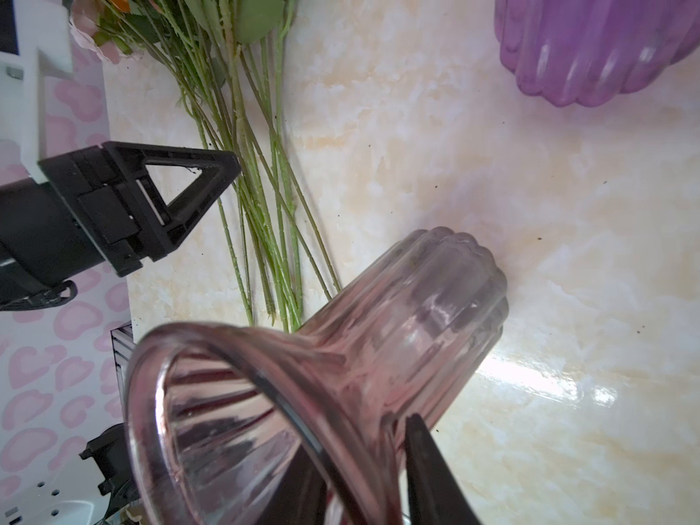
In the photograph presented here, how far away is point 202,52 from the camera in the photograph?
32.9 cm

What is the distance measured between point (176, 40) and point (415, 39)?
287 millimetres

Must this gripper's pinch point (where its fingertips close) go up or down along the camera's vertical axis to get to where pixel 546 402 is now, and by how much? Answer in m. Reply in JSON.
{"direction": "down", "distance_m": 0.052}

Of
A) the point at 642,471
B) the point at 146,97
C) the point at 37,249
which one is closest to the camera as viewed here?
the point at 37,249

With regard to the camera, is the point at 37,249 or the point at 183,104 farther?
the point at 183,104

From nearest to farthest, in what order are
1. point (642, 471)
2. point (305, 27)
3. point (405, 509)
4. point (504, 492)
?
point (405, 509) → point (642, 471) → point (504, 492) → point (305, 27)

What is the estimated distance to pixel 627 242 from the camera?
180mm

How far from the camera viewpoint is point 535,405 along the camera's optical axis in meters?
0.226

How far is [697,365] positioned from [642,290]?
0.052 m

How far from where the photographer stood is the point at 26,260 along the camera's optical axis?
16.8cm

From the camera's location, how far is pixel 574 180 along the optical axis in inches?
7.48

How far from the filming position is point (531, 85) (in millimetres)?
172

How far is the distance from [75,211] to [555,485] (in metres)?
0.373

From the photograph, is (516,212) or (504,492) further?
(504,492)

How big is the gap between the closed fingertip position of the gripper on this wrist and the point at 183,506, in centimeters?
6.6

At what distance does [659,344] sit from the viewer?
0.590 ft

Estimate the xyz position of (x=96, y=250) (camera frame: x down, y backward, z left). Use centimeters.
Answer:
(-0.7, -18.7, 15.4)

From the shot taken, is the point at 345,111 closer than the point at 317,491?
No

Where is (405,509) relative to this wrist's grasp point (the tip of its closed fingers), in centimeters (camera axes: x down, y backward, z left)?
(6.6, -5.3, -2.5)

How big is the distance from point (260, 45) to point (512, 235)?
29.3 centimetres

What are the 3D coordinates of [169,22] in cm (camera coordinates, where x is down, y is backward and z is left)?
(-25.3, -34.2, 20.3)

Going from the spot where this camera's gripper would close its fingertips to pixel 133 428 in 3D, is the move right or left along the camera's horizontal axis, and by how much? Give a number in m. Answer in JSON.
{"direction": "left", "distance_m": 0.073}

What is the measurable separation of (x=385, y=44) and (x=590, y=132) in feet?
0.547

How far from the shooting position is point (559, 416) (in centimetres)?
21.8

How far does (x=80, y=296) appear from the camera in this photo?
1.935 feet

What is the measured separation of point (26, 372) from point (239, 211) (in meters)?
0.525

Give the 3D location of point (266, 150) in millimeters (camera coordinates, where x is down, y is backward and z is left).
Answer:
(-117, -333, 93)
